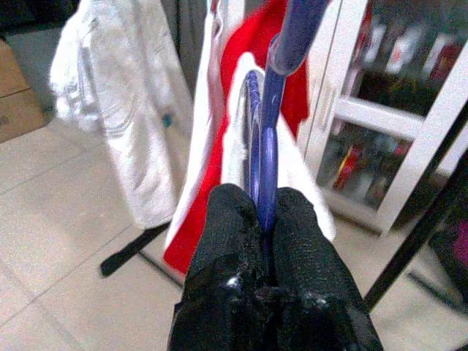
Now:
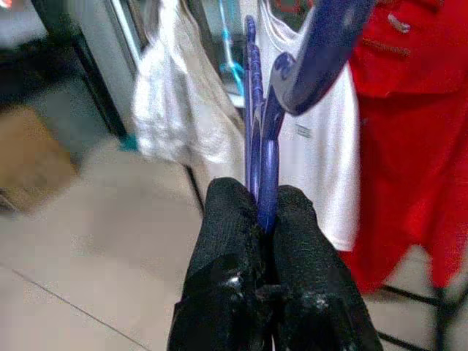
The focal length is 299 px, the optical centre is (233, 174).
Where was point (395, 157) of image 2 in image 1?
hidden
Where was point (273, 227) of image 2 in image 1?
on the gripper
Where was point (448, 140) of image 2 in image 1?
hidden
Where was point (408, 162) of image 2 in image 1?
hidden
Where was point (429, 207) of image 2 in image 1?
hidden
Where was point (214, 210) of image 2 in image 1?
on the gripper
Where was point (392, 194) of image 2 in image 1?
hidden
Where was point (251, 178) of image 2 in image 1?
on the gripper
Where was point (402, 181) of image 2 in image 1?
hidden
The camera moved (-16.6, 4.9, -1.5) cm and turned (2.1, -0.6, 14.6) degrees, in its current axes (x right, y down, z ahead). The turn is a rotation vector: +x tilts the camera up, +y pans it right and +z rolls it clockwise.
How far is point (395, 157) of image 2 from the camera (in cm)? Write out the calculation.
In image 1: hidden, so can't triangulate
Estimated depth ≈ 40.9 cm
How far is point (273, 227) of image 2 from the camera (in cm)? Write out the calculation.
In image 1: it moves with the camera, so can't triangulate
Estimated depth ≈ 7.4 cm
